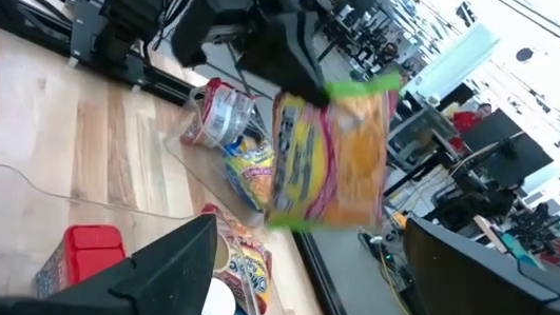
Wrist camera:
The vertical direction in the picture that takes the red box at pixel (89, 251) to the ramen packet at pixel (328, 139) is up.
For horizontal centring in the image, the red box at pixel (89, 251) has to move to the right.
The gripper backs away from the ramen packet by moving to the left.
